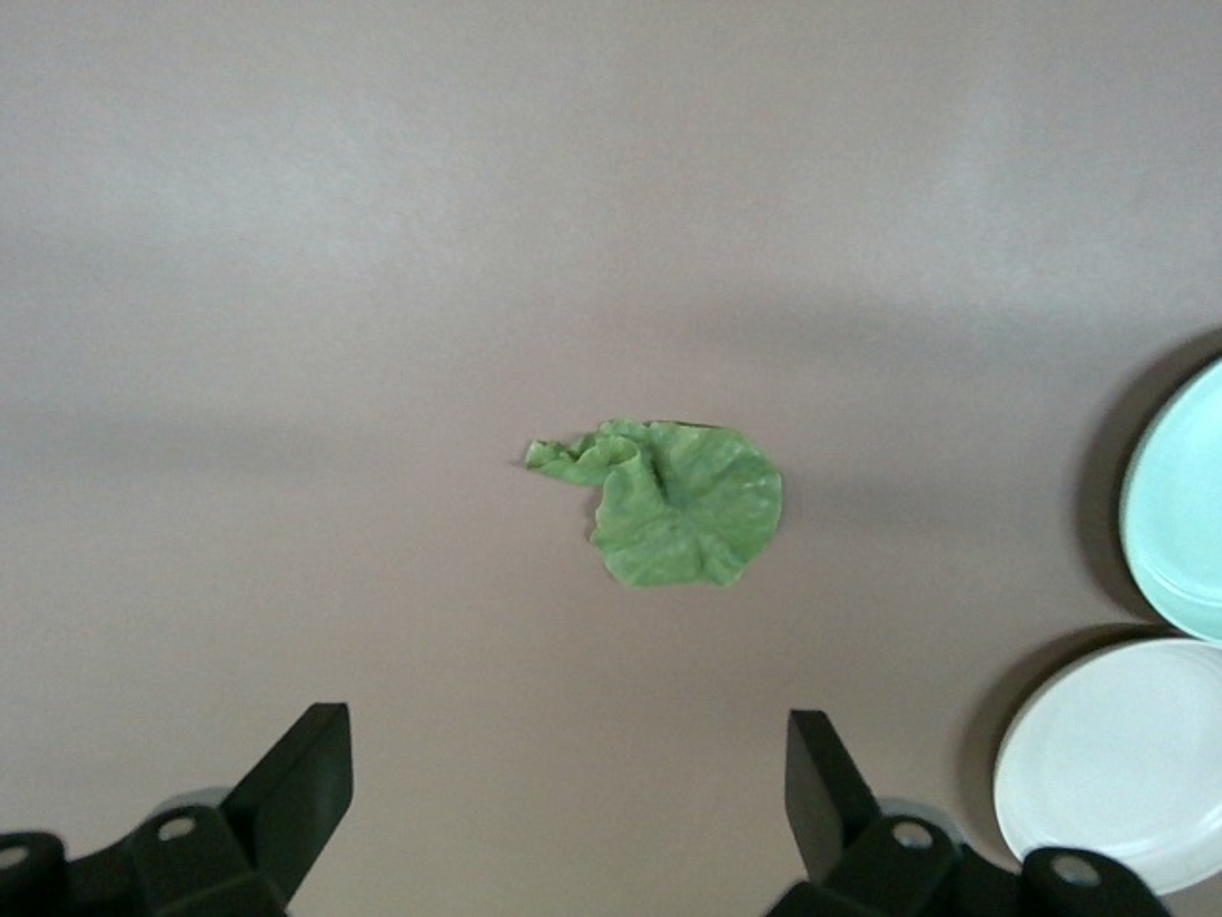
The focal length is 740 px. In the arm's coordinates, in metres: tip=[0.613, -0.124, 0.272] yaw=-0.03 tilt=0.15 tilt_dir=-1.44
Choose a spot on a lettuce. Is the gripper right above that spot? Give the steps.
Lettuce: at (692, 507)
Spot straight below the gripper: (586, 462)
Gap right in the picture: about 0.062 m
Gap up in the picture: about -0.030 m
Picture right, in the arm's axes = (cos(yaw), sin(yaw)) = (cos(-0.03), sin(-0.03)) = (1.000, -0.030)
Picture up, in the arm's axes = (-sin(yaw), cos(yaw)) = (0.030, 1.000)
Move = gap right * picture right + gap up * picture up = 0.062 * (1.000, -0.030) + (-0.030) * (0.030, 1.000) = (0.061, -0.032) m
New position = tip + move = (0.613, -0.124) + (0.061, -0.032) = (0.674, -0.156) m
Distance to move = sqrt(0.061^2 + (-0.032)^2) = 0.069 m
Lined up (within 0.02 m)? 0.069 >= 0.02, so no
